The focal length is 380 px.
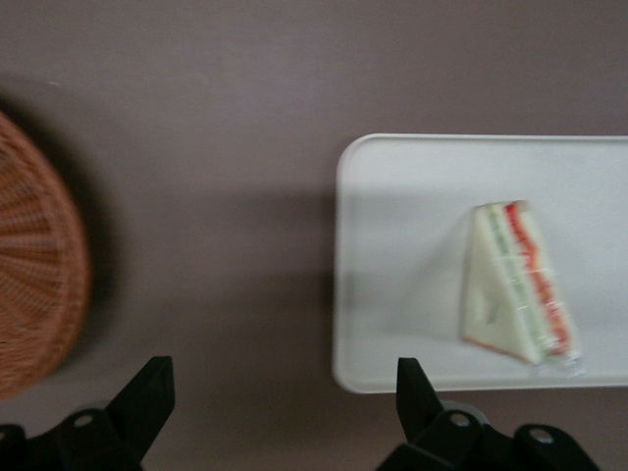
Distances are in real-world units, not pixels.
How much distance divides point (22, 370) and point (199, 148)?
252 mm

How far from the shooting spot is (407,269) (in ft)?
1.24

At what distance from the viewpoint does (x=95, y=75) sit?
1.044 feet

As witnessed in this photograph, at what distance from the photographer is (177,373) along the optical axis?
15.64 inches

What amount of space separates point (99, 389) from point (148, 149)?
256 mm

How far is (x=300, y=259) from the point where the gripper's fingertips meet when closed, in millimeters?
210

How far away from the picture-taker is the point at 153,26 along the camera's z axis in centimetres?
31.1

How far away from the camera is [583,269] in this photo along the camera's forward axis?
0.39 meters

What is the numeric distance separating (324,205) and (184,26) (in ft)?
0.63

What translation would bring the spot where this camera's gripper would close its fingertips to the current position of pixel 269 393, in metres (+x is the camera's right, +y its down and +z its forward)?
(-0.039, 0.113, 0.247)

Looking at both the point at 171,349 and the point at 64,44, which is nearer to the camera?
the point at 64,44

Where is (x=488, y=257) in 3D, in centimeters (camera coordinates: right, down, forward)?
(15.5, 1.5, 34.3)

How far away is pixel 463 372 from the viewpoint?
0.41m

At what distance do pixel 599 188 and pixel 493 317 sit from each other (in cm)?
16.9

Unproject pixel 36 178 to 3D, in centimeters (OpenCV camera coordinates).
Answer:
(-21.0, -4.7, 28.4)

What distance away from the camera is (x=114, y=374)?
1.289ft

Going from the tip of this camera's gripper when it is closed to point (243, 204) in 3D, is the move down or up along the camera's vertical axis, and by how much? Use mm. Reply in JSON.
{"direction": "up", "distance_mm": 86}

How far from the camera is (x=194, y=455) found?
0.43 metres

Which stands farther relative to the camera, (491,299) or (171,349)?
(171,349)

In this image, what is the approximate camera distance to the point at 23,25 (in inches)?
12.06

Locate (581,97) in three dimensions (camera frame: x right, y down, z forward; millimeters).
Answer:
(239, -129, 342)

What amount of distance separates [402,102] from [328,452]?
15.12 inches

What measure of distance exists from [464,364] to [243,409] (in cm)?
24.4

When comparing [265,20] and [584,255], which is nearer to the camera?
[265,20]

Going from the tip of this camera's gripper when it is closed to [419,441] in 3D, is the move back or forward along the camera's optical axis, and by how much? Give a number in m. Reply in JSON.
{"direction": "back", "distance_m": 0.070}
